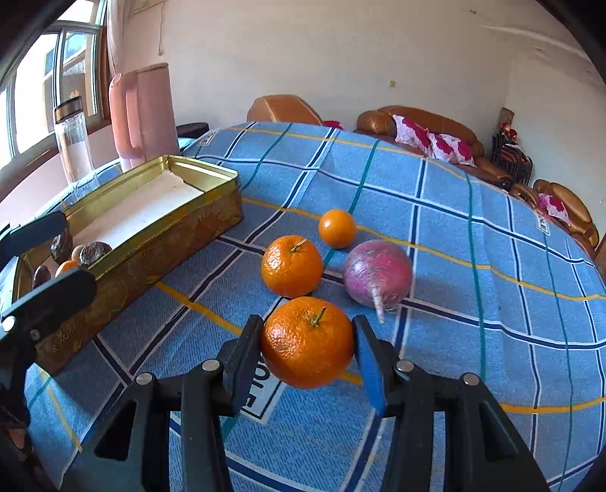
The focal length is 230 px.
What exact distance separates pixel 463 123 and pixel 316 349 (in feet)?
12.683

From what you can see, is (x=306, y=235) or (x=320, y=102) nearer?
(x=306, y=235)

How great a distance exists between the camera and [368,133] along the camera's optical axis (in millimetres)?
2085

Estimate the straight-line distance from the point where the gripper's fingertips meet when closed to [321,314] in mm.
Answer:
30

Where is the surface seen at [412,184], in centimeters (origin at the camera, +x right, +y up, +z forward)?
(14.1, 10.2, 27.5)

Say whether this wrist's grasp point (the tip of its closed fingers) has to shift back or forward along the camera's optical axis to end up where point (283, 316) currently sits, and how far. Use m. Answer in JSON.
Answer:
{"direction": "back", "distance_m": 0.024}

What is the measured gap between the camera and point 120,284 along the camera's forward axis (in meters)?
0.142

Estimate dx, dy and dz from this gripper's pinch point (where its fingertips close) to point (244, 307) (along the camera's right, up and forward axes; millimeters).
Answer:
(-46, 2, 35)

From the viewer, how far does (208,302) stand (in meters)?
0.165

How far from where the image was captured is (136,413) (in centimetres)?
4.5

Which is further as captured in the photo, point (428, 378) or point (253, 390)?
point (253, 390)

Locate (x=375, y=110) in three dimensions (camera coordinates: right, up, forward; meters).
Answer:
(0.801, 1.730, 2.181)

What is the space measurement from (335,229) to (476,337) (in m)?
0.158

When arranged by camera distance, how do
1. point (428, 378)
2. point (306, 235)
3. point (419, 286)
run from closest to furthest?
point (428, 378)
point (419, 286)
point (306, 235)

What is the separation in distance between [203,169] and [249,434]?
11.05 inches

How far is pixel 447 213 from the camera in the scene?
0.834 feet

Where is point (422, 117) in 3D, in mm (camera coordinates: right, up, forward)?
(1373, 1682, 2105)

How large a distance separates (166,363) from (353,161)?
319mm

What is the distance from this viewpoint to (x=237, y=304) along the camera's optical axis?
16.6cm

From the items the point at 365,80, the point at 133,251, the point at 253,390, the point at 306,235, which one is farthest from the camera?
the point at 365,80

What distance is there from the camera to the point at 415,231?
0.800 feet

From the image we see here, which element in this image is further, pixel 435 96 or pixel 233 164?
pixel 435 96

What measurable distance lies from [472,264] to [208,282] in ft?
0.873

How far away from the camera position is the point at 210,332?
0.480 ft

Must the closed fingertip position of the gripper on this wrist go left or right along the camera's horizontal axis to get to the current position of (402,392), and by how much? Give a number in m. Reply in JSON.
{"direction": "right", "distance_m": 0.031}

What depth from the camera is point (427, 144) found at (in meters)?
1.874

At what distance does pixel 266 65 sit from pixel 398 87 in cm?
152.7
